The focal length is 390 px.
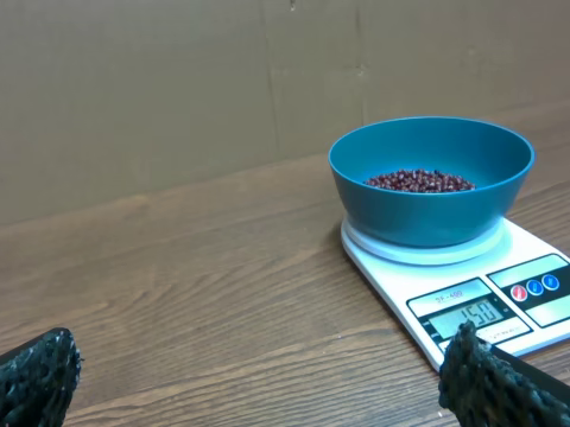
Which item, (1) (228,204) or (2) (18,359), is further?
(1) (228,204)

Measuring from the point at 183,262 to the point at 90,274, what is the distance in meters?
0.107

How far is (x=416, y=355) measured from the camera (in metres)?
0.284

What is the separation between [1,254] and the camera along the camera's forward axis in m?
0.482

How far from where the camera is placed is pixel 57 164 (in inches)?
21.36

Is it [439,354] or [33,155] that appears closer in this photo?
[439,354]

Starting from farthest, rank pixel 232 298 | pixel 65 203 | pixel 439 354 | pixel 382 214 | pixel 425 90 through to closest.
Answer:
1. pixel 425 90
2. pixel 65 203
3. pixel 232 298
4. pixel 382 214
5. pixel 439 354

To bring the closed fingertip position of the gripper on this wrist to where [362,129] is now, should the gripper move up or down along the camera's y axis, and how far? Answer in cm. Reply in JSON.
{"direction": "up", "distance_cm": 12.1}

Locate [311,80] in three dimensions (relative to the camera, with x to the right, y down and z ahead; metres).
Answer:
(0.040, -0.203, 0.590)

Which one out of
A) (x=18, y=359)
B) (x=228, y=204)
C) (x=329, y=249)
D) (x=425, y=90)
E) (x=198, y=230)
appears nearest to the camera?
(x=18, y=359)

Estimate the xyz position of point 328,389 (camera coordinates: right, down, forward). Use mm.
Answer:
(30, 123, 268)

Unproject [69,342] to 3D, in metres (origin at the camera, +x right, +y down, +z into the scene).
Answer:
(-0.053, 0.031, 0.091)

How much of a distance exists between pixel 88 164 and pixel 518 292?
0.549 m

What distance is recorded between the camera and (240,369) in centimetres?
29.0

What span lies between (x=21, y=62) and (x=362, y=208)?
0.471 meters

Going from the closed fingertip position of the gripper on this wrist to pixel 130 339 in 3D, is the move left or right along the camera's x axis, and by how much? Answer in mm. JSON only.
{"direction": "left", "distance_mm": 130}

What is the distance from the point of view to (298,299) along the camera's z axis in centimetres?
34.8

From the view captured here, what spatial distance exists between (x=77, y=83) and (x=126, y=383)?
40.6cm

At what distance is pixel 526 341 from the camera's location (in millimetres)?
267

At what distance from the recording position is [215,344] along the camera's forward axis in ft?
1.030

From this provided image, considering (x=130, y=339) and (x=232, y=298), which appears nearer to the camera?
(x=130, y=339)

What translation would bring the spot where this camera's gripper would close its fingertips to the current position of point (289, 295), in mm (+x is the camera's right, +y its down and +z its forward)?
(9, 41, 258)

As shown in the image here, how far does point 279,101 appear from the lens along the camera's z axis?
590mm

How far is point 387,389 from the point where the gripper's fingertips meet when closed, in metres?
0.202

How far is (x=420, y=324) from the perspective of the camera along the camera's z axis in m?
0.285

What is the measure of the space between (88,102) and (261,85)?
0.806 feet

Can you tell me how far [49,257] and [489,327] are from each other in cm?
47.4
